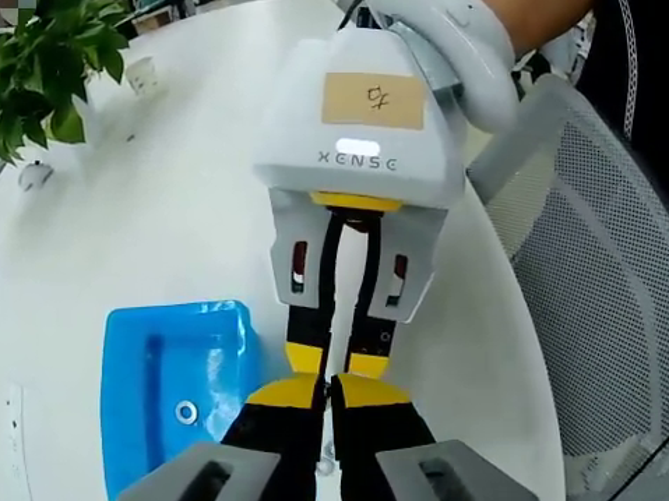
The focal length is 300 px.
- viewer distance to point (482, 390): 195 millimetres
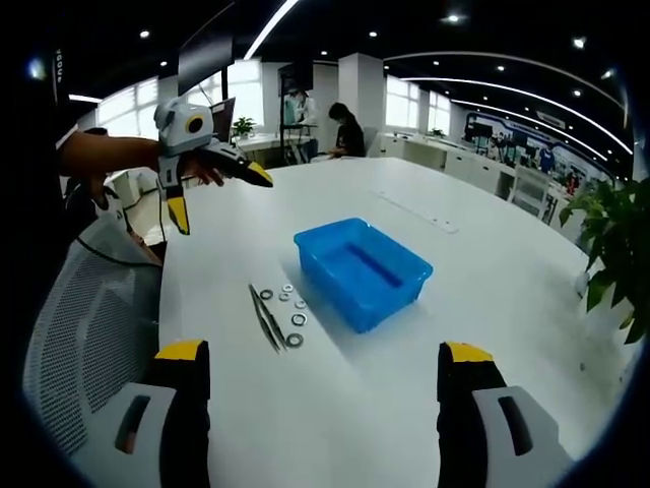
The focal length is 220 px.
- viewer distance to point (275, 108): 3400 millimetres
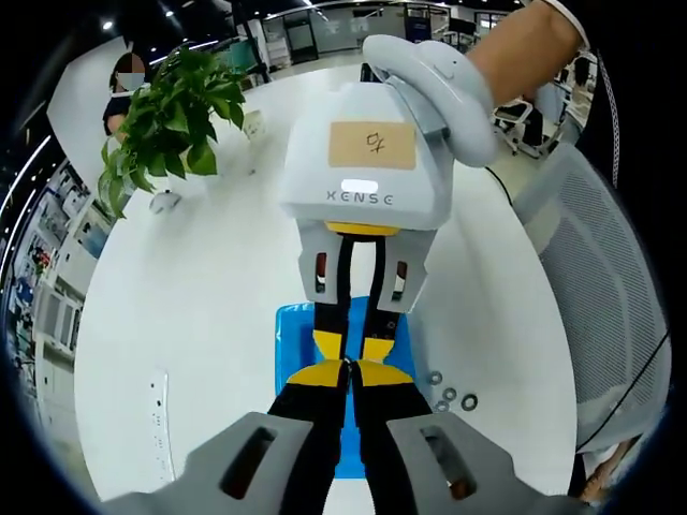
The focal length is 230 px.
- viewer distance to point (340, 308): 150 millimetres
